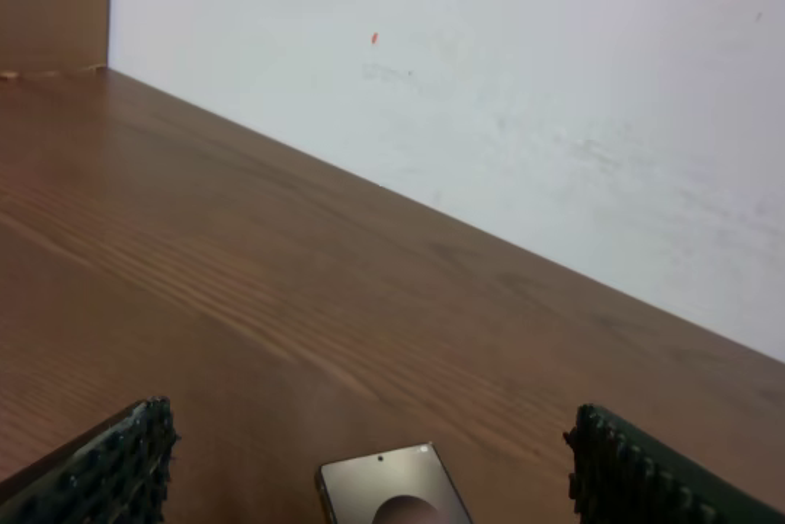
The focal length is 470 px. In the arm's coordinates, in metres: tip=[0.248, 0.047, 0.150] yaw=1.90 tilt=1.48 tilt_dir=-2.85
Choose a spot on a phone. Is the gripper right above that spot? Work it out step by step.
Phone: at (384, 488)
Where the gripper would land: below the image
Offset right in the image ≈ 0.055 m
Offset up in the image ≈ 0.090 m
Image right, in the arm's axes = (cos(yaw), sin(yaw)) = (cos(1.90), sin(1.90)) = (-0.323, 0.946)
Image up, in the arm's axes = (-sin(yaw), cos(yaw)) = (-0.946, -0.323)
Move = offset right * image right + offset up * image up = 0.055 * (-0.323, 0.946) + 0.090 * (-0.946, -0.323) = (-0.103, 0.023) m
Goal = tip + move = (0.248, 0.047) + (-0.103, 0.023) = (0.145, 0.070) m
Distance to move = sqrt((-0.103)^2 + 0.023^2) = 0.106 m
Lined up (within 0.02 m)? 0.106 >= 0.02, so no
